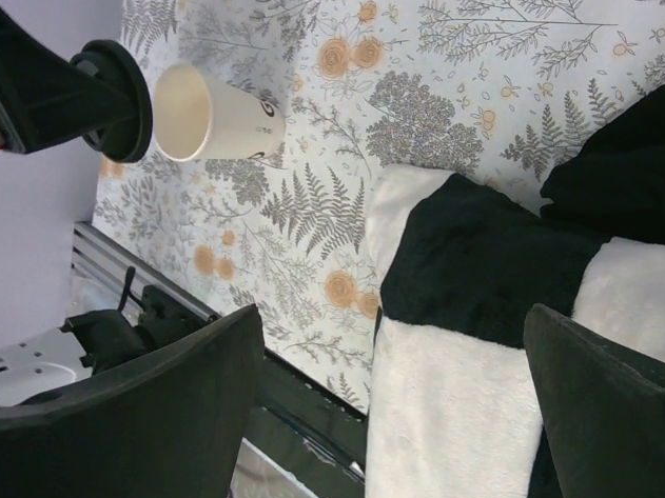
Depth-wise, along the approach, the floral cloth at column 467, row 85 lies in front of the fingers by 29.0 cm.
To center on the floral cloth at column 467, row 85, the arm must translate right.
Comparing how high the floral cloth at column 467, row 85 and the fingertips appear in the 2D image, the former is higher.
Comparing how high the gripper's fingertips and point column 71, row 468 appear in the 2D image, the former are higher.
